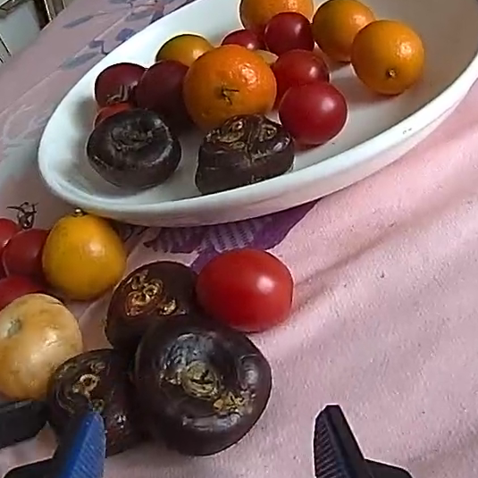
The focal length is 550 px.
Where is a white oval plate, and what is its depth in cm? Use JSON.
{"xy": [432, 0], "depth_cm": 26.6}
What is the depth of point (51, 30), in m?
0.60
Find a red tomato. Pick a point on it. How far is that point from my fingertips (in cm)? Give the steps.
Where the fingertips would meet: at (216, 433), depth ≈ 12.9 cm
Red tomato: at (244, 287), depth ≈ 18.5 cm
Forward = object depth − fingertip depth = 18.5 − 12.9 = 5.6 cm
Right of the fingertips ≈ 1.0 cm
Down from the fingertips ≈ -3.5 cm
Straight-line distance = √(forward² + right² + down²) = √(5.6² + 1.0² + (-3.5)²) = 6.7 cm
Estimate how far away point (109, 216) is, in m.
0.23
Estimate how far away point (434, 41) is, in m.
0.26
